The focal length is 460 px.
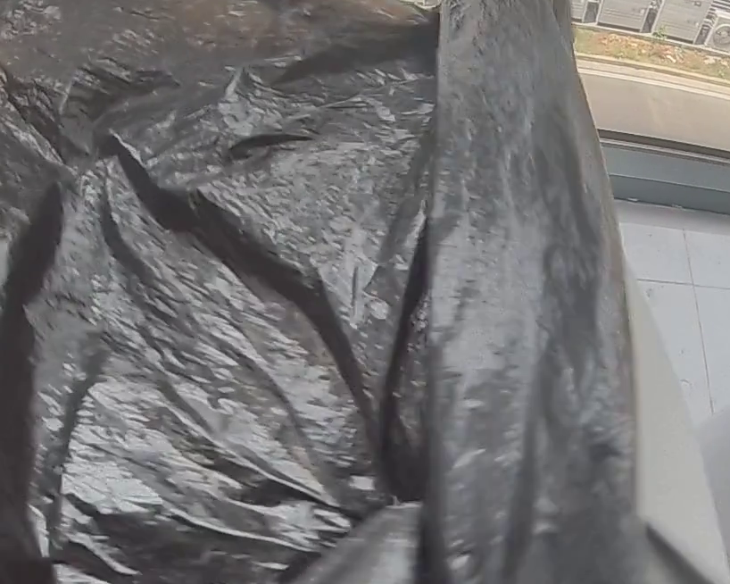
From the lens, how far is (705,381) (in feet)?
1.423

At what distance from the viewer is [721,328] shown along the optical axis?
17.99 inches

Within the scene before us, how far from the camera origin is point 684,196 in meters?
0.498

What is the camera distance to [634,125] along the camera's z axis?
0.503 m

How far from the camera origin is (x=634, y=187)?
1.688 feet

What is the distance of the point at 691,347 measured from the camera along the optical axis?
455 millimetres

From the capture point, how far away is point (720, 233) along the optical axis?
1.686ft

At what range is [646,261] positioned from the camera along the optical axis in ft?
1.694

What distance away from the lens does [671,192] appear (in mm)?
501
